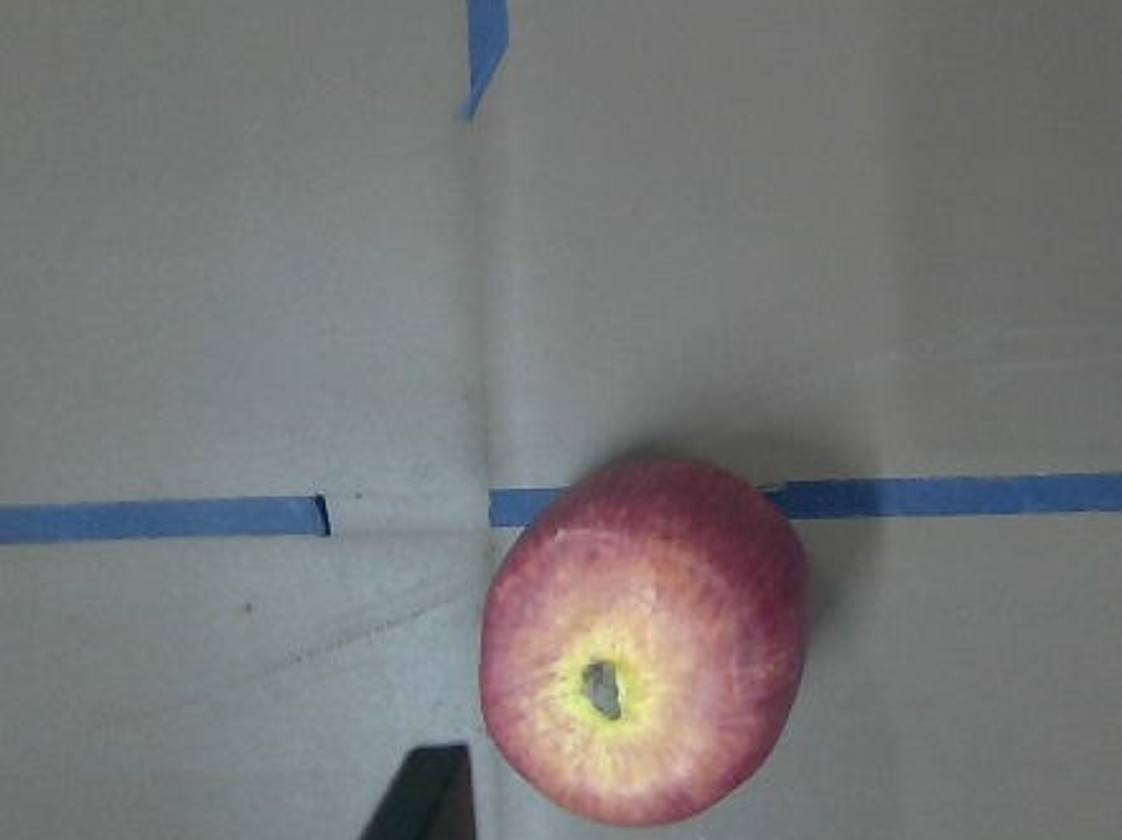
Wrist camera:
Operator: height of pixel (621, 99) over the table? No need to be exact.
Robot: 0 cm
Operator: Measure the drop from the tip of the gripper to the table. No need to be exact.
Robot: 14 cm
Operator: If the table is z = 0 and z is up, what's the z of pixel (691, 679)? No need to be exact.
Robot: 6 cm
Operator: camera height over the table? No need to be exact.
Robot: 30 cm
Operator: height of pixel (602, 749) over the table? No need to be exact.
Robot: 6 cm
